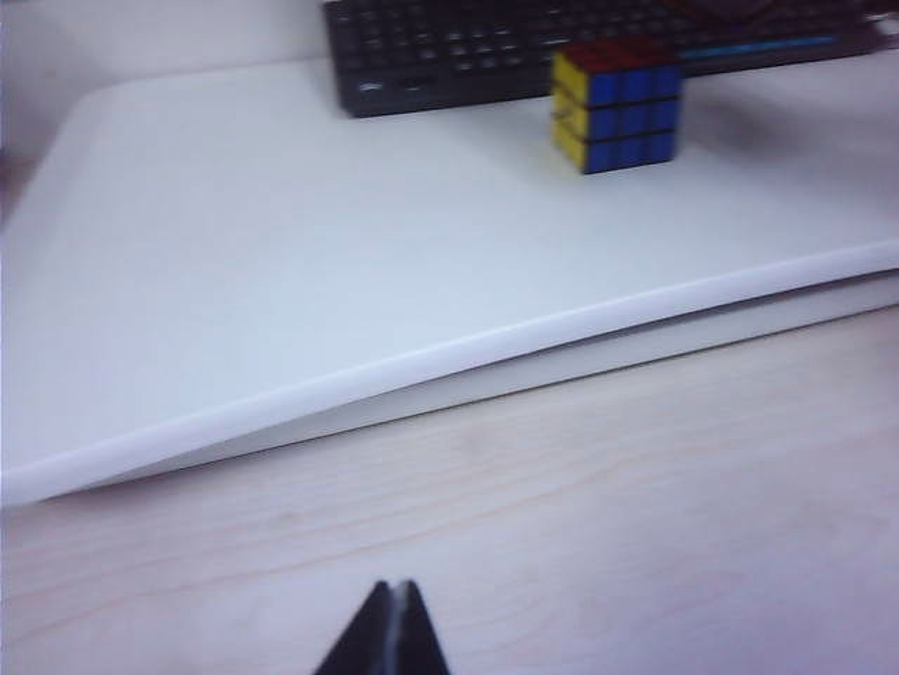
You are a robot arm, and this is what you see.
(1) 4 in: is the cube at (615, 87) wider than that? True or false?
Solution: false
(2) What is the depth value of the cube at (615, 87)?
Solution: roughly 0.332 m
